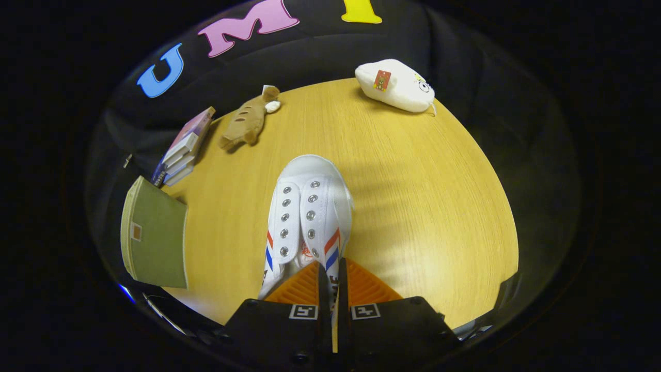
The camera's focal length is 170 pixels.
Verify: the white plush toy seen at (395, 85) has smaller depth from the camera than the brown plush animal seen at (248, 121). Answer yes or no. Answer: yes
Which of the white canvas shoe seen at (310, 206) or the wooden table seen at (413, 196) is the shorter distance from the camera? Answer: the white canvas shoe
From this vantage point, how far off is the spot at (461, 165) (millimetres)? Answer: 234 millimetres
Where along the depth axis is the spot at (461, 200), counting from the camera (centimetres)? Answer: 21.0 centimetres
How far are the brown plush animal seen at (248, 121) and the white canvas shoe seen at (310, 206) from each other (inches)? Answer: 14.2 inches
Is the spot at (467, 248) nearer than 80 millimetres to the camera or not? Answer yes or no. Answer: no
